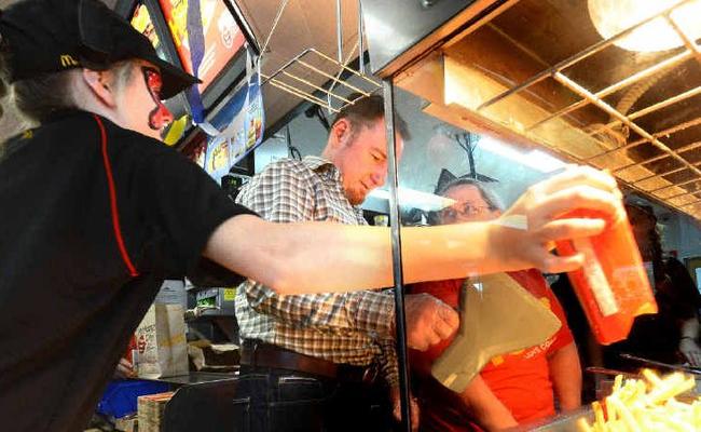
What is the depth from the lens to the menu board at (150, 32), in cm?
336.7
